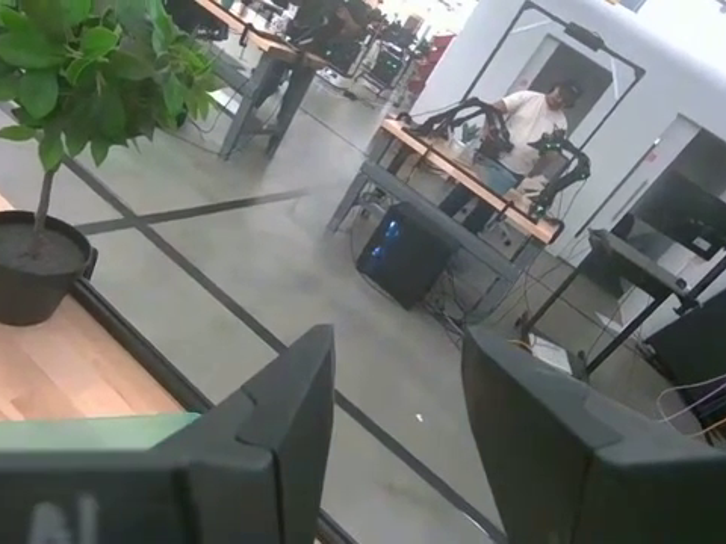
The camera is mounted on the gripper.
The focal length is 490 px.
estimated depth of pixel column 386, row 97: 471cm
pixel column 575, row 351 depth estimate: 382cm
straight-line distance pixel column 466, row 491 to pixel column 386, row 97: 366cm
range pixel column 103, row 316 to pixel column 477, row 454: 217cm
